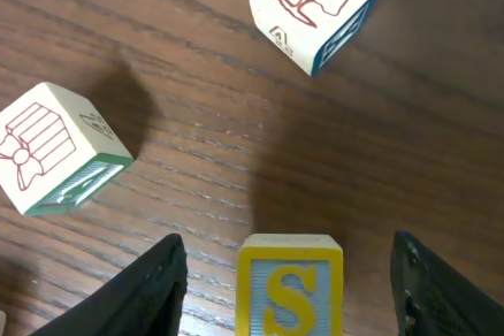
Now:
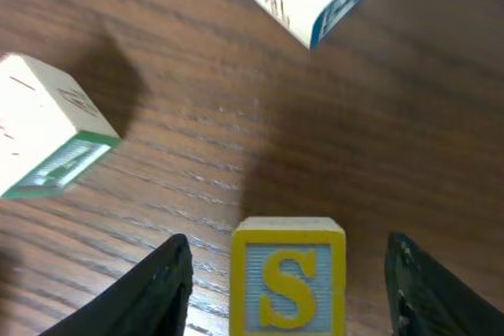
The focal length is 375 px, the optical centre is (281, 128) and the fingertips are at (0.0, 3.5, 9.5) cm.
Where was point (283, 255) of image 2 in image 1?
[285, 271]
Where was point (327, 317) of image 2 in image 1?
[325, 328]
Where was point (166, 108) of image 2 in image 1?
[176, 131]
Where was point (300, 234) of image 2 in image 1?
[301, 251]
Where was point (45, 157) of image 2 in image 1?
[66, 177]
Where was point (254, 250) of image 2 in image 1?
[258, 265]
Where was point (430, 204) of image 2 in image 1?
[423, 222]
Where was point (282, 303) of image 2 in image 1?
[284, 315]
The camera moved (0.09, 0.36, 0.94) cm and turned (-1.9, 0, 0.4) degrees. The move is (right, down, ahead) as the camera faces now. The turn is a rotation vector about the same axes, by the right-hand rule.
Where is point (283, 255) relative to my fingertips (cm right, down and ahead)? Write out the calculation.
In image 1: (285, 271)
Lens distortion: small
Without the rotation = (285, 271) rotated by (1.9, 0, -0.4) degrees = (286, 257)
Disparity in x = 286 - 283 = 3 px, too small to triangulate
Depth by eye ≈ 8.9 cm
Right of the camera = (x - centre x) · depth / focal length = (283 - 281) · 8.9 / 375 = 0.0 cm
Down from the camera = (y - centre y) · depth / focal length = (255 - 128) · 8.9 / 375 = 3.0 cm
From the fingertips = (right, down, depth) - fingertips = (0.0, 3.0, 8.9) - (0.0, 3.5, 9.5) = (0.0, -0.5, -0.6) cm
Would closing now pinch that exact spot? yes
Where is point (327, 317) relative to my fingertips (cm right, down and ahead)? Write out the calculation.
In image 1: (325, 328)
Lens distortion: small
Without the rotation = (325, 328) rotated by (1.9, 0, -0.4) degrees = (326, 312)
Disparity in y = 312 - 317 = -5 px, too small to triangulate
Depth by eye ≈ 8.7 cm
Right of the camera = (x - centre x) · depth / focal length = (327 - 281) · 8.7 / 375 = 1.1 cm
Down from the camera = (y - centre y) · depth / focal length = (317 - 128) · 8.7 / 375 = 4.4 cm
From the fingertips = (right, down, depth) - fingertips = (1.1, 4.4, 8.7) - (0.0, 3.5, 9.5) = (1.1, 0.9, -0.8) cm
Would closing now pinch that exact spot? yes
